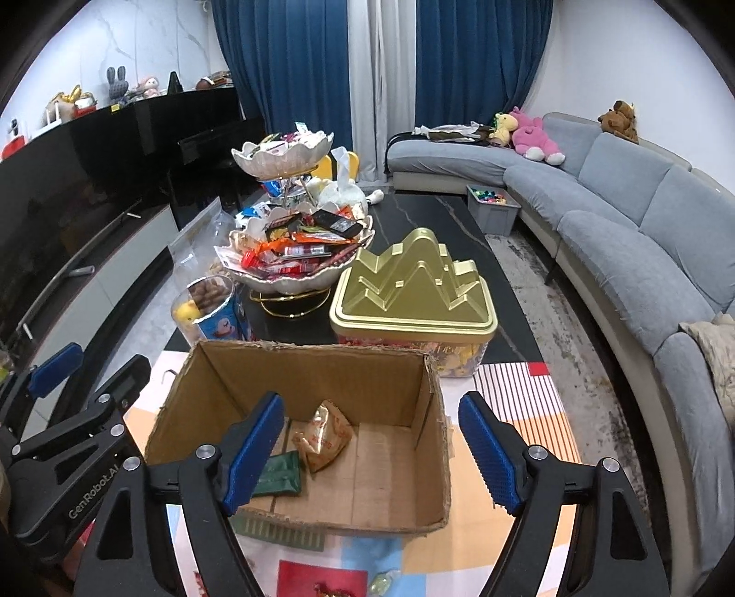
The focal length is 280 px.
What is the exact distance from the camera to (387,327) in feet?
1.062

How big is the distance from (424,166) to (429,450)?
1.718 meters

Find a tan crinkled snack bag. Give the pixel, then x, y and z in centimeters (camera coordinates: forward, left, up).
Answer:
(324,436), at (27.6, 5.0, -12.7)

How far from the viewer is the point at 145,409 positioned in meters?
0.340

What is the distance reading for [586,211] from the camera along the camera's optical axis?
895mm

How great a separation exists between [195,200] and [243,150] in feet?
4.837

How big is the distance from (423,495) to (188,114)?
2356mm

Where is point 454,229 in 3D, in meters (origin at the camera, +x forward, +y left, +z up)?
(0.724, -0.226, 0.235)

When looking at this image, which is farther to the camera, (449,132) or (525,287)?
(449,132)

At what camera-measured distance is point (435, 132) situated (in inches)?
63.15

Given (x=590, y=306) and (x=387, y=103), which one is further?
(x=387, y=103)

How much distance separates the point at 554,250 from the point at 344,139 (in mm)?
1920

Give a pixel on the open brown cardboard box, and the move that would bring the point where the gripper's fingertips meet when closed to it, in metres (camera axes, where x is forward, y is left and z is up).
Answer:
[322, 368], offset (0.125, 0.046, -0.011)

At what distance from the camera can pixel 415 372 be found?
25.3 cm

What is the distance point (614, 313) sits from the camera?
2.242 feet

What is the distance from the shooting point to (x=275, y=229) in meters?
0.528

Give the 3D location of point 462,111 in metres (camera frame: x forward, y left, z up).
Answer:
(1.918, -0.801, 1.801)

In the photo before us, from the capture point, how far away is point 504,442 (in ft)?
0.263

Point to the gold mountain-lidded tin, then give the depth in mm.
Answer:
[414,294], 316 mm
